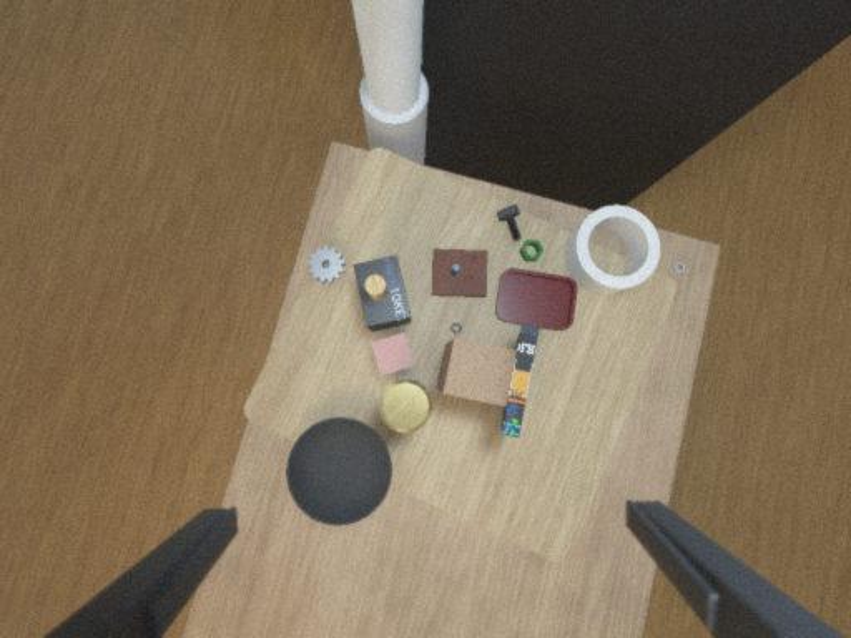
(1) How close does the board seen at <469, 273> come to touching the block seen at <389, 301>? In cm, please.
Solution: 3.4 centimetres
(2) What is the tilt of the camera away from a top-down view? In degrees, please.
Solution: 6°
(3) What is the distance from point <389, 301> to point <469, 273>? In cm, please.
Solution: 12.6 centimetres
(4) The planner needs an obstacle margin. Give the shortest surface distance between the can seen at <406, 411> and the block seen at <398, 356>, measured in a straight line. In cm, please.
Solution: 0.9 centimetres
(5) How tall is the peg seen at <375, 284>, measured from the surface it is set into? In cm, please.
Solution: 4.0 centimetres
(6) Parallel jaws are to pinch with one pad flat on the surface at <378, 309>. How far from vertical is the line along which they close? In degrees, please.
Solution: 1°
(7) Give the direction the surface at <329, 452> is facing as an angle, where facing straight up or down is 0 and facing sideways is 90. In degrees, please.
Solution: 1°
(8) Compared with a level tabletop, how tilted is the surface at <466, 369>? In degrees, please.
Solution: 0°
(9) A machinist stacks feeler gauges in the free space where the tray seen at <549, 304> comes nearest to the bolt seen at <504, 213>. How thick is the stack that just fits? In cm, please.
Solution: 3.5 centimetres
